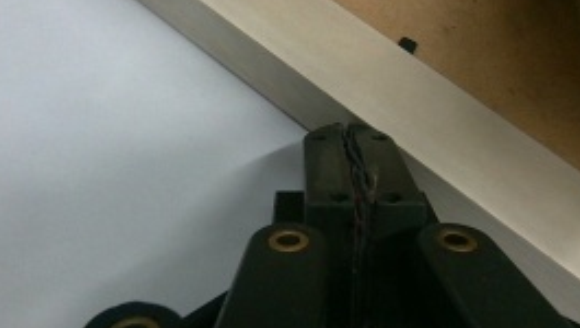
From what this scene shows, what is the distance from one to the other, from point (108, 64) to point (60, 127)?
2.5cm

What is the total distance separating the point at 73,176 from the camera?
0.432ft

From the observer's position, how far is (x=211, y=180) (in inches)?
5.37

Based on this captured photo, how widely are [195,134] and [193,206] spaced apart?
0.022 m

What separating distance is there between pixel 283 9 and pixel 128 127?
0.186 feet

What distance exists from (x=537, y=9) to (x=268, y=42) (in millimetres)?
121

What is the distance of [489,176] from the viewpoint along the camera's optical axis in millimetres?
106

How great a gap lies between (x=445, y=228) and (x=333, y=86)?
56 millimetres

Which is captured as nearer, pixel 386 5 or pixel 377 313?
pixel 377 313

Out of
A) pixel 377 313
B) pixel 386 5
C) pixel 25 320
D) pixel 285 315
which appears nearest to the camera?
pixel 285 315

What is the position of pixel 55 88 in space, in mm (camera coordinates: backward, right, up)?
(-141, -69, 22)

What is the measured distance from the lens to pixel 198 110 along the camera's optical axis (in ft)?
0.475

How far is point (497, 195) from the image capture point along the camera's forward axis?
0.335 feet

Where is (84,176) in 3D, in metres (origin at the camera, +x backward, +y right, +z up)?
(-0.132, -0.057, -0.003)

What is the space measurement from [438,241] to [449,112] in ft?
0.184

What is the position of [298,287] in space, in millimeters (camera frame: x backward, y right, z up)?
(-63, 1, -16)

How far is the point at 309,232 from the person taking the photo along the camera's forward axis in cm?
7.4

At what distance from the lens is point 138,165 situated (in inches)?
5.33

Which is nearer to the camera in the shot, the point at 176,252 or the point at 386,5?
the point at 176,252

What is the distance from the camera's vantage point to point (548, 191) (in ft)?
0.352

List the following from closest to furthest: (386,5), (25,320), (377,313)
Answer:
(377,313) → (25,320) → (386,5)

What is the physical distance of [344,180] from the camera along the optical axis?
0.282 ft
